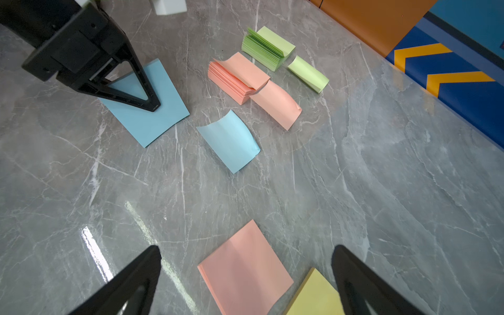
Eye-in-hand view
Query: How much left-right adjustment before the fingers are lined up with the blue page at (229,140) in centimeters?
Result: 2.7 centimeters to the left
Query: Distance-wise, which is closer to the fingertips: the green page at (309,73) or the pink page at (277,105)?
Result: the pink page
Query: Give the along-axis distance from the fingertip plane to the blue page at (229,140). In centimeters, please.
Result: approx. 17.3 centimeters
